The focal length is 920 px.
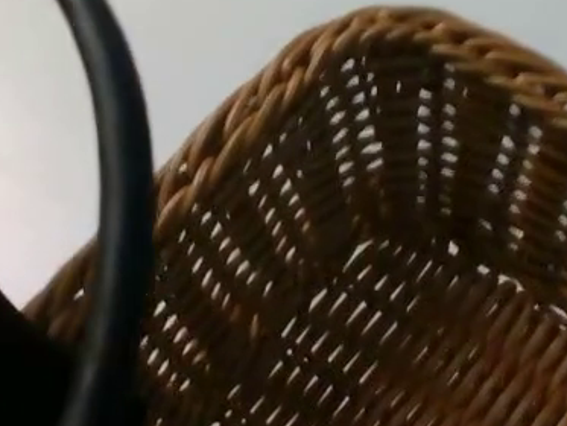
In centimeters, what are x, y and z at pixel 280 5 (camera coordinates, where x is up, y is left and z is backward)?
(11.4, 0.2, -52.4)

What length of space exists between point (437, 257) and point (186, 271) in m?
0.105

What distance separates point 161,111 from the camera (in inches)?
19.19

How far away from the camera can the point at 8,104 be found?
50.8cm

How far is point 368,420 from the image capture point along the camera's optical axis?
330mm

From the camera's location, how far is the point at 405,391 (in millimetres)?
335

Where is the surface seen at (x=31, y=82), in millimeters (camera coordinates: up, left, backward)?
(70, 137, -514)

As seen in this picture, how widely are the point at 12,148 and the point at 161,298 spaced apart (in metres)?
0.219

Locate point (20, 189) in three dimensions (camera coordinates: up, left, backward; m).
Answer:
(0.012, 0.134, -0.479)

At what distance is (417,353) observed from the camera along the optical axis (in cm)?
34.2

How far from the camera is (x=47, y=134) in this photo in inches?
19.52

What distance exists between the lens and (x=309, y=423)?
0.329 m

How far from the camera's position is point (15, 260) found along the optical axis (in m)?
0.455

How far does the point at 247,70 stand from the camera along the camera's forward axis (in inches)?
19.64

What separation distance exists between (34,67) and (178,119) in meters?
0.095
